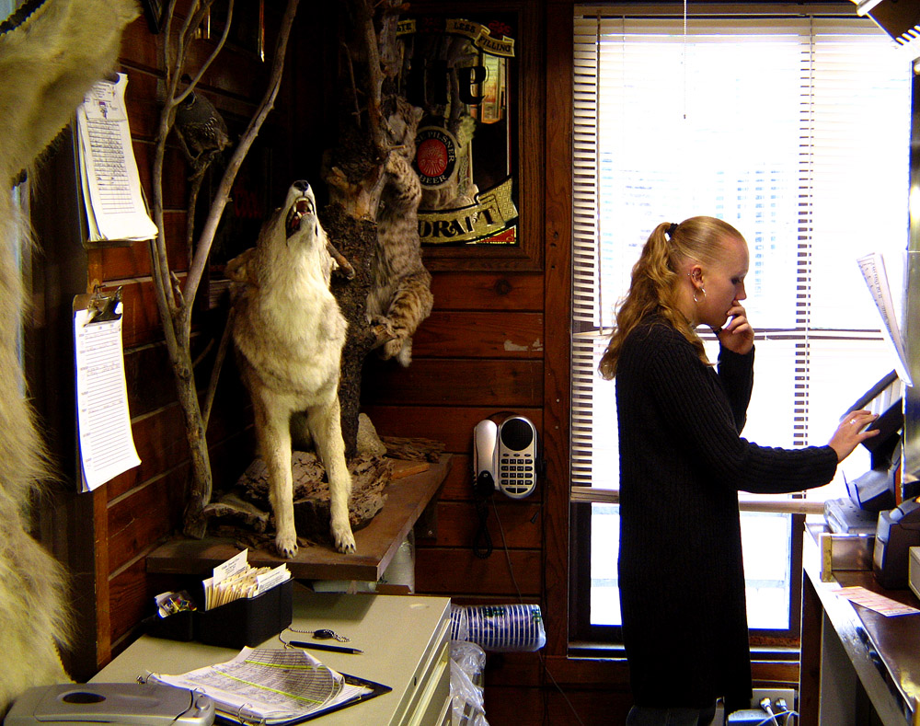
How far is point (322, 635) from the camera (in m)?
1.655
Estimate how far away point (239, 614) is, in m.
1.577
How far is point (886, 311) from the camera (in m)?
1.883
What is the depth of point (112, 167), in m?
1.475
